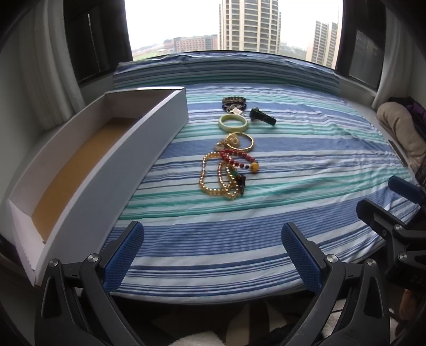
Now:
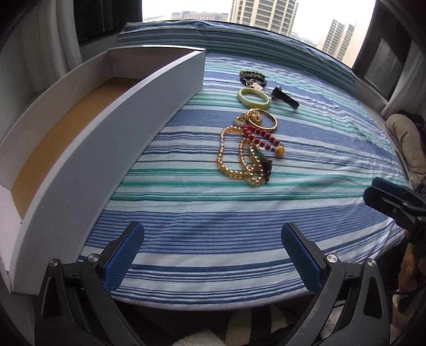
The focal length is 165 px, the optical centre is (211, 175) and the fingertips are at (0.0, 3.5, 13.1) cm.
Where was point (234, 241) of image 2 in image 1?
[214, 244]
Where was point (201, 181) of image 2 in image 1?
[187, 200]
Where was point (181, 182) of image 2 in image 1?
[171, 202]
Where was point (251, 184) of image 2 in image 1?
[228, 198]
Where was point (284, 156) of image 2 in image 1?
[260, 170]
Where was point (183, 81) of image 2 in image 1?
[168, 120]
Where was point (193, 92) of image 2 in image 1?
[180, 126]
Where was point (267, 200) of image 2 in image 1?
[242, 209]
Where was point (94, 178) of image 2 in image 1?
[104, 203]
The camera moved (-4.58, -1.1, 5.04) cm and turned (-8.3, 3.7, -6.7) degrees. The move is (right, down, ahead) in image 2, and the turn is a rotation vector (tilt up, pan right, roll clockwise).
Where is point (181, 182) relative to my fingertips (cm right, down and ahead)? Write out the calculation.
Match in image 1: (171, 202)
Lens distortion: too large to triangulate
Estimated depth ~ 20.7 cm
Right of the camera = (x - centre x) * depth / focal length = (181 - 211) * 20.7 / 165 = -3.8 cm
Down from the camera = (y - centre y) * depth / focal length = (182 - 175) * 20.7 / 165 = 0.9 cm
Offset = (right, down, depth) - fingertips = (-3.8, 0.9, 20.7) - (0.0, 3.5, 13.1) = (-3.8, -2.6, 7.6) cm
Between the fingers? no
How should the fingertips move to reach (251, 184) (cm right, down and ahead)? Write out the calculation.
Match in image 1: (228, 198)
Lens distortion: small
Corrected for the turn = (228, 198) rotated by (8.3, -3.7, 6.7) degrees = (216, 175)
Parallax in x = 216 - 251 = -35 px
Pixels from centre = 216 - 211 = 5 px
Depth = (focal length * move right - pixels from centre * move ahead) / parallax = (165 * (-4.58) - 5 * 5.04) / (-35) = (-755.7 - 25.2) / (-35) = -780.9 / (-35) = 22.3 cm
Right of the camera ~ 5.6 cm
Down from the camera ~ 1.3 cm
Offset = (right, down, depth) - fingertips = (5.6, 1.3, 22.3) - (0.0, 3.5, 13.1) = (5.6, -2.2, 9.2) cm
Between the fingers? no
